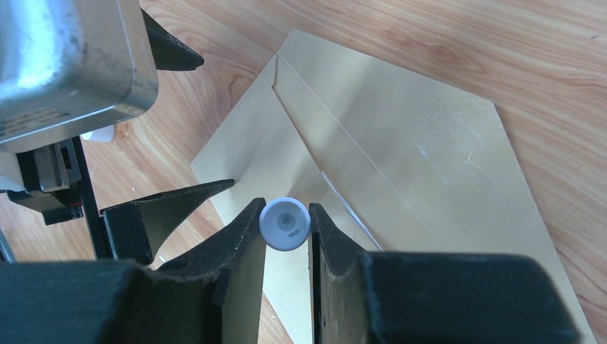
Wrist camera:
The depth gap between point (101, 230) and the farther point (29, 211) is 25.5 centimetres.
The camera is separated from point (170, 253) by 25.3 centimetres.
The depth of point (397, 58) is 16.0 centimetres.
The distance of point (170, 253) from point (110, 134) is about 13.1 centimetres.
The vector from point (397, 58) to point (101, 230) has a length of 16.5 centimetres.
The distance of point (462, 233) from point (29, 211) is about 48.9 centimetres.
